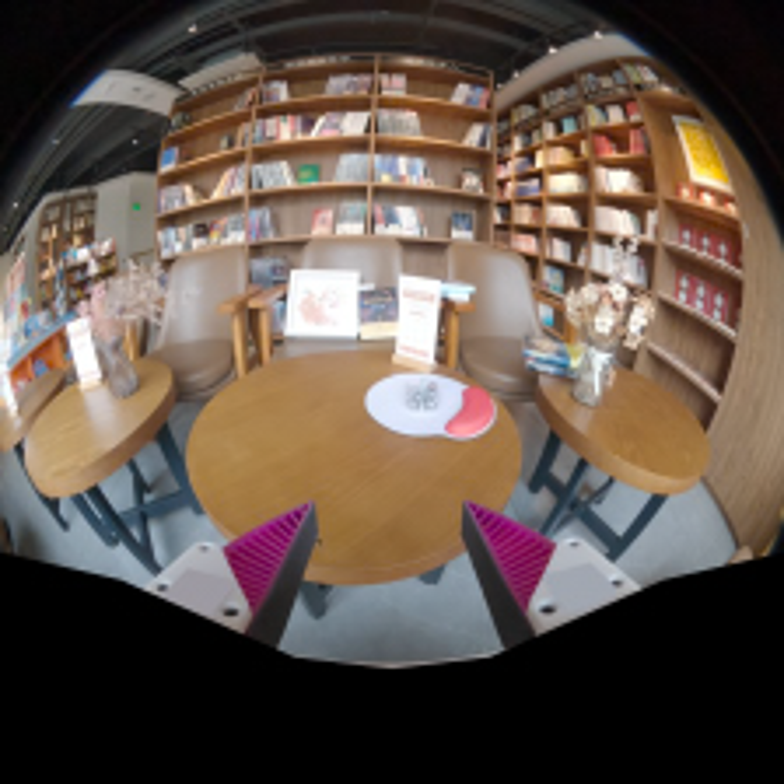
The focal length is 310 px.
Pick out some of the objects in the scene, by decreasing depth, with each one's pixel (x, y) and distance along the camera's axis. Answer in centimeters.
1. book: [463, 225]; 204.9 cm
2. book: [323, 218]; 203.6 cm
3. book: [351, 215]; 186.7 cm
4. book: [306, 173]; 179.7 cm
5. brown leather chair: [491, 337]; 133.2 cm
6. brown leather chair: [376, 260]; 126.0 cm
7. book: [379, 306]; 121.9 cm
8. framed picture: [323, 302]; 120.2 cm
9. brown leather chair: [204, 327]; 118.7 cm
10. white sign stand: [418, 299]; 67.9 cm
11. glass vase: [593, 376]; 59.8 cm
12. white and red mouse pad: [463, 414]; 55.9 cm

